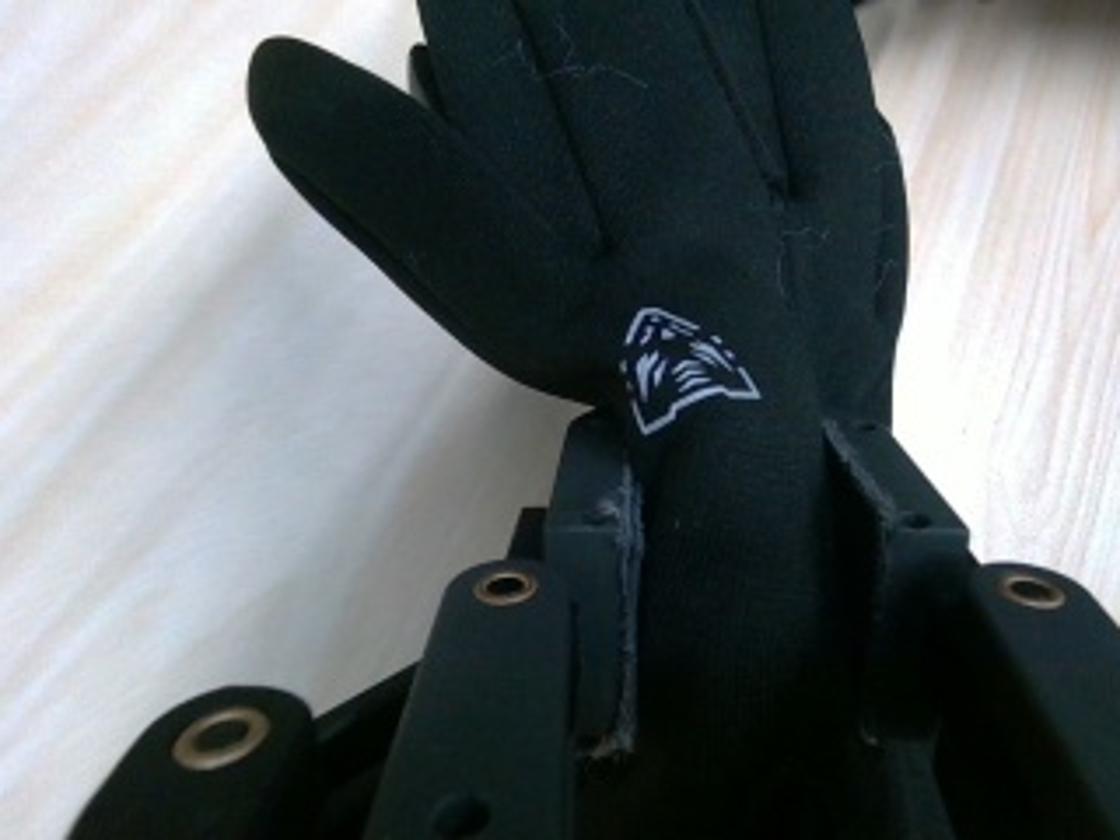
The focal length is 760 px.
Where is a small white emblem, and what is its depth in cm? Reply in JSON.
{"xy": [684, 369], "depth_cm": 9.1}
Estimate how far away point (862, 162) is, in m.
0.131
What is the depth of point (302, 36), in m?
0.212
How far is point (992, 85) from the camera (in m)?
0.272
